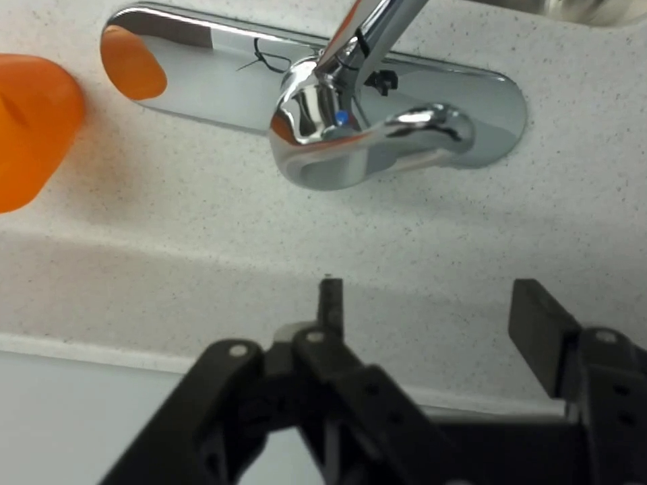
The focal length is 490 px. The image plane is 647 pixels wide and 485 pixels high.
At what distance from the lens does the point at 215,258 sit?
37.1cm

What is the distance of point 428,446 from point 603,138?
1.000ft

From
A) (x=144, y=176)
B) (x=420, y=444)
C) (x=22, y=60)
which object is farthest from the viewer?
(x=144, y=176)

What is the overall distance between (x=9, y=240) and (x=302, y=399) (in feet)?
1.049

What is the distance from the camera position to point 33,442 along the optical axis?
0.860 ft

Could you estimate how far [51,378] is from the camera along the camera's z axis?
0.283 m

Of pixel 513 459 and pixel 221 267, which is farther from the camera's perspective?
pixel 221 267

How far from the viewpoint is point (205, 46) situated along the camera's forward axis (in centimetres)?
28.6

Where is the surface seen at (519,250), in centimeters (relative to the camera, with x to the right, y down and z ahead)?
(14.4, 0.6, 36.1)

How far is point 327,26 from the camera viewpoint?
286mm

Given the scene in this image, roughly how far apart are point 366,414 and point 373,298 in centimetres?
29.0

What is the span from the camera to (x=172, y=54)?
11.39 inches

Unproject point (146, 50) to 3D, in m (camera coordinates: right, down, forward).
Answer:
(-0.102, -0.111, 0.289)

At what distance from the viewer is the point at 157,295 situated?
1.081 feet

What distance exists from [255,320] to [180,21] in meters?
0.184

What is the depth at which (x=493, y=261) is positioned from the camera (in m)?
0.367

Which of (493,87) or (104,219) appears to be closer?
(493,87)

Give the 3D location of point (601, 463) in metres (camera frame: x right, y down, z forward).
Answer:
(0.042, 0.033, 0.073)

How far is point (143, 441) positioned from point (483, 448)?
6.1 cm

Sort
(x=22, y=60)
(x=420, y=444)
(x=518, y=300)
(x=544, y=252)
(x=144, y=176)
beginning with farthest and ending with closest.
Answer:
(x=544, y=252)
(x=144, y=176)
(x=22, y=60)
(x=518, y=300)
(x=420, y=444)

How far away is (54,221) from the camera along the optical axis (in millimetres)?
360

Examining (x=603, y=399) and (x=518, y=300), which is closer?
(x=603, y=399)

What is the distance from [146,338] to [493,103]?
25.1cm
